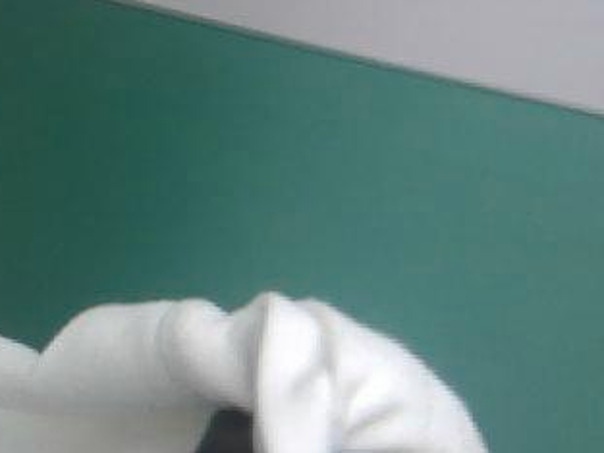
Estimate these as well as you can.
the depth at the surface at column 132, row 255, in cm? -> Close to 44.4 cm.
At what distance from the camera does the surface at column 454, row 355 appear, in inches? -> 16.9 in, roughly.
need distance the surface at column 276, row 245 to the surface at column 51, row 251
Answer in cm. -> Around 10.6 cm.
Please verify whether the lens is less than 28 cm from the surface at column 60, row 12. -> no
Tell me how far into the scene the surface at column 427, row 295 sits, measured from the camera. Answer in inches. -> That's 17.5 in.
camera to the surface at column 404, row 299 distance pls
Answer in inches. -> That's 17.4 in.
